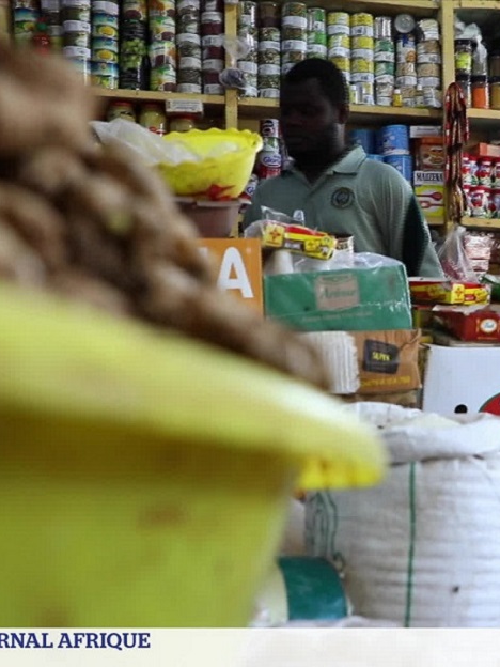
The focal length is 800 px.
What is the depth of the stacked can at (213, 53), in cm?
290.4
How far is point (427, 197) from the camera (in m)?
3.070
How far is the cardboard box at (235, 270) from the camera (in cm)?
119.5
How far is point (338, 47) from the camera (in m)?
3.057
